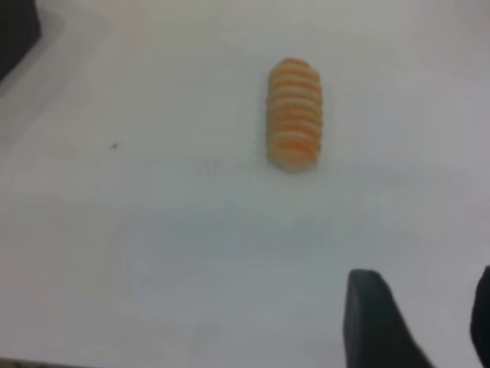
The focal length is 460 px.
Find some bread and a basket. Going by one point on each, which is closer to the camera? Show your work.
Bread: at (292, 113), depth ≈ 51.5 cm
Basket: at (17, 30), depth ≈ 59.2 cm
Depths: 51.5 < 59.2
Closer: bread
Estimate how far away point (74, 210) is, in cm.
51.2
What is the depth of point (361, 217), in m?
0.50
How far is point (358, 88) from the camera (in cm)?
58.3
